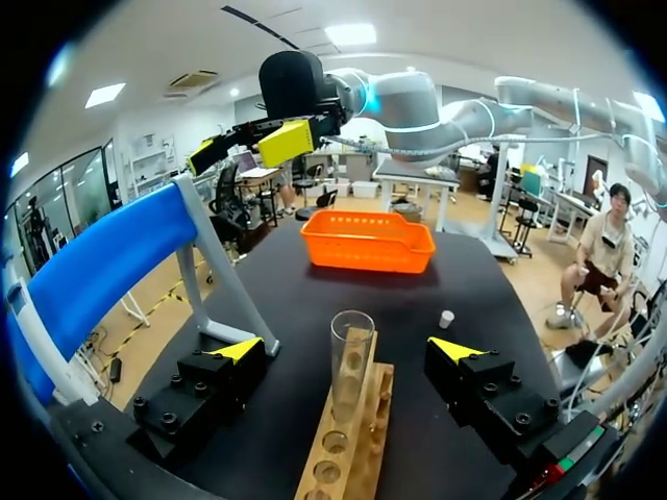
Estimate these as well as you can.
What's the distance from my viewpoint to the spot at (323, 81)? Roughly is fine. From where the picture was taken, the spot at (323, 81) is about 19 cm away.
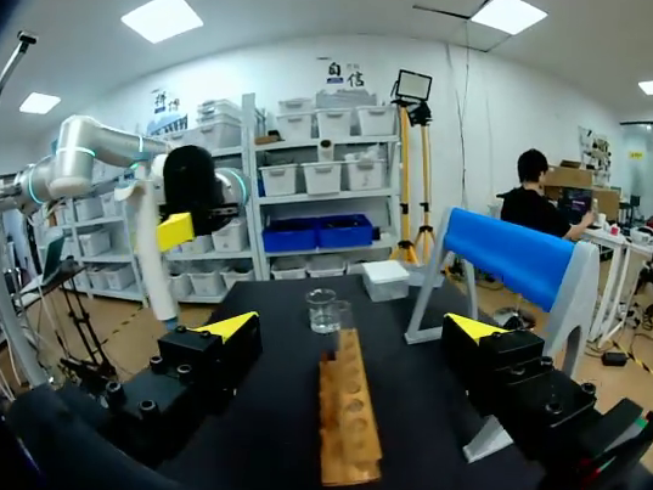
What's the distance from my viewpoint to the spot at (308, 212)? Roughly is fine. From where the picture was taken, the spot at (308, 212) is about 249 cm away.
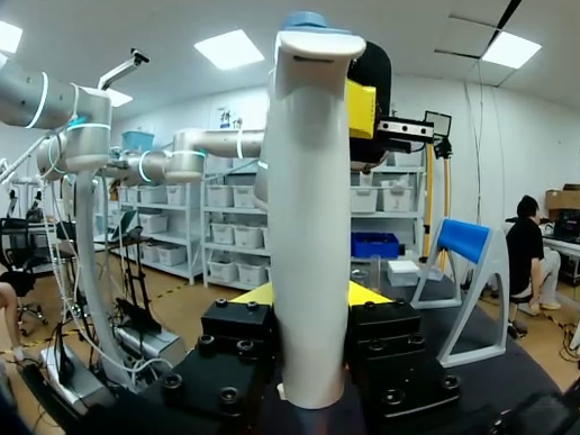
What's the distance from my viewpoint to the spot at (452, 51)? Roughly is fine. From where the picture was taken, the spot at (452, 51) is about 155 cm away.
